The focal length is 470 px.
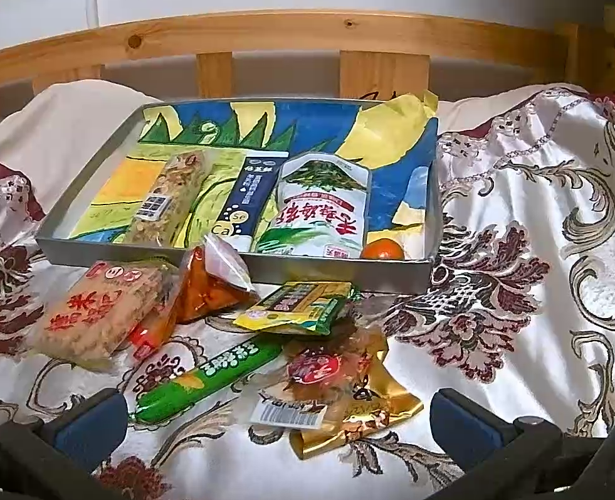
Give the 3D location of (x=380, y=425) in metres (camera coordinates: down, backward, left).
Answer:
(0.082, -0.209, -0.035)

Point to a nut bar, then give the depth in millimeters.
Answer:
(167, 199), 402 millimeters

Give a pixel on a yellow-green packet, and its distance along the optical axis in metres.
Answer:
[299, 308], 0.276 metres

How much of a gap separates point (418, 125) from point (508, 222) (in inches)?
6.54

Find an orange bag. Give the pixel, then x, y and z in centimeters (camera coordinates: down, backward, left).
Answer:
[211,287], at (2.5, -32.0, 6.6)

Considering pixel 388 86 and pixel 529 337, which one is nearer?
pixel 529 337

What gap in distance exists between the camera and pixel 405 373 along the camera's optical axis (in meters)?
0.245

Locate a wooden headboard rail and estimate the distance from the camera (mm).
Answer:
(274,29), 555 mm

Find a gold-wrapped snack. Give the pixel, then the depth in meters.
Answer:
[336,393], 0.220 meters

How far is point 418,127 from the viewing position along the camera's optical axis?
473mm

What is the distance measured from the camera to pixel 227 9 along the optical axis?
602 millimetres

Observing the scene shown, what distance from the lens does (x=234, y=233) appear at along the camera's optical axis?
1.284ft

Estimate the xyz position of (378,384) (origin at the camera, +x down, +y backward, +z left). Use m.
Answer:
(0.067, -0.226, -0.036)

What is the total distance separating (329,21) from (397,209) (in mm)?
293

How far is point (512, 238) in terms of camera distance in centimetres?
34.1

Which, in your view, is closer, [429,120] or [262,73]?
[429,120]

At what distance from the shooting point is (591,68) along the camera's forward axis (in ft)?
1.735

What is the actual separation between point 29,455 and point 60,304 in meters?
0.285

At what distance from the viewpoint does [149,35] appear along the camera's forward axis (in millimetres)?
558

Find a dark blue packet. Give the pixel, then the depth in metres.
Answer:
[252,202], 0.423 metres

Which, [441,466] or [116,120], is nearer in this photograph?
[441,466]

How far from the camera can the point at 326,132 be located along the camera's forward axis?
51.3 centimetres

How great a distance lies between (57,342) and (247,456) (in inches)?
6.54
